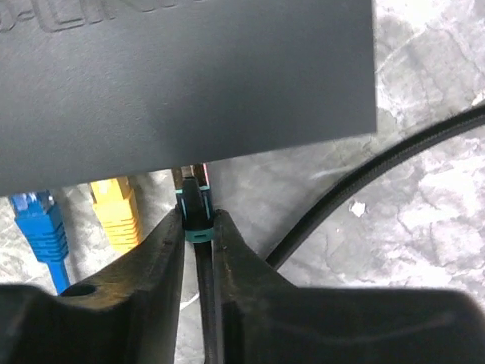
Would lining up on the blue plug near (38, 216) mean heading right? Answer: No.
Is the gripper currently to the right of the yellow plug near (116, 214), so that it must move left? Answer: Yes.
